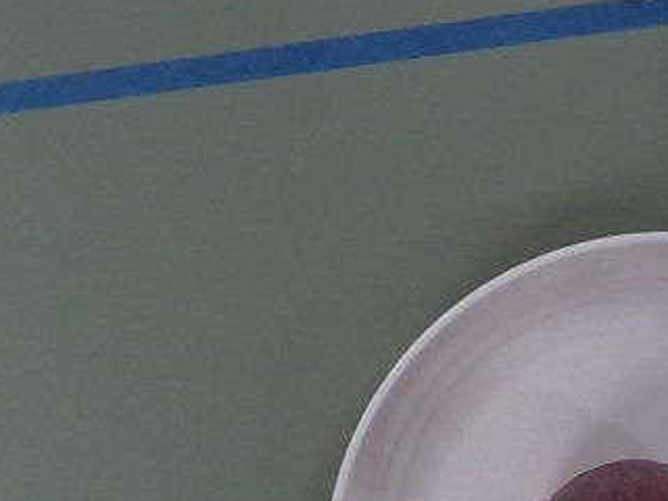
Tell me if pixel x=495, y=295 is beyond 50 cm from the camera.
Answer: nope
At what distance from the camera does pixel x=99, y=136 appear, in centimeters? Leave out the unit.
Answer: 30.4
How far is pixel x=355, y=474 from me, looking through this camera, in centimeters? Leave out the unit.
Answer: 29.3
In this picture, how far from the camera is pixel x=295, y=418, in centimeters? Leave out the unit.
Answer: 30.1
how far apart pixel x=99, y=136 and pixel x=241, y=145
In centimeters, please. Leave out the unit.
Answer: 4.4
